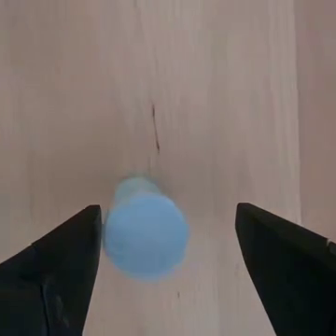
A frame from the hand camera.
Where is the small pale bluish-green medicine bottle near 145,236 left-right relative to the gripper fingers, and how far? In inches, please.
The arm's lateral step to align the jaws with the small pale bluish-green medicine bottle near 145,236 is 0.4 inches to the left.
